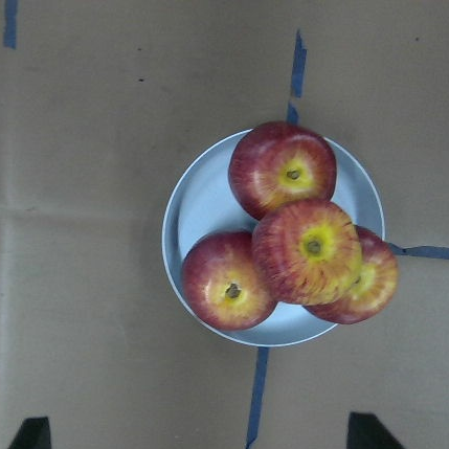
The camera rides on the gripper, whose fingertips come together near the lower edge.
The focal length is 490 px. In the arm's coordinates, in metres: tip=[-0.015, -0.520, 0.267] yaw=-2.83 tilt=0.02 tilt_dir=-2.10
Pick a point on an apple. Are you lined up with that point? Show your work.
Apple: at (282, 162)
Going straight down, the gripper lands at: (171, 291)
Error right in the image ≈ 0.077 m
Error up in the image ≈ 0.102 m
Image right, in the arm's axes = (cos(yaw), sin(yaw)) = (cos(-2.83), sin(-2.83)) = (-0.952, -0.307)
Image up, in the arm's axes = (-sin(yaw), cos(yaw)) = (0.307, -0.952)
Move = error right × image right + error up × image up = 0.077 × (-0.952, -0.307) + 0.102 × (0.307, -0.952) = (-0.042, -0.121) m
New position = tip + move = (-0.015, -0.520) + (-0.042, -0.121) = (-0.057, -0.641) m
Distance to move = √((-0.042)² + (-0.121)²) = 0.128 m
Lined up (within 0.02 m)? 0.128 ≥ 0.02, so no
